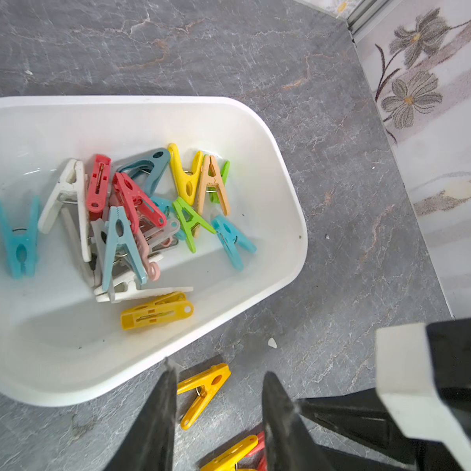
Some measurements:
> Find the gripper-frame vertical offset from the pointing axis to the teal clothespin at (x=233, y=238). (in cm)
3.6 cm down.
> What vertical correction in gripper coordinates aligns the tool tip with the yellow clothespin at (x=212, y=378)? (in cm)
11.6 cm down.
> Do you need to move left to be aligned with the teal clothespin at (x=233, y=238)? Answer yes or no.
No.
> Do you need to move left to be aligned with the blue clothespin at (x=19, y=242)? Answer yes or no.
Yes.
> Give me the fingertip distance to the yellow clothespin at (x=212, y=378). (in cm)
14.4 cm.
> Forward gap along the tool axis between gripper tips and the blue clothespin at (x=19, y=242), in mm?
93 mm.
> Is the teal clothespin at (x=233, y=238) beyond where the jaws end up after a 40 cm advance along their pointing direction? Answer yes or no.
No.
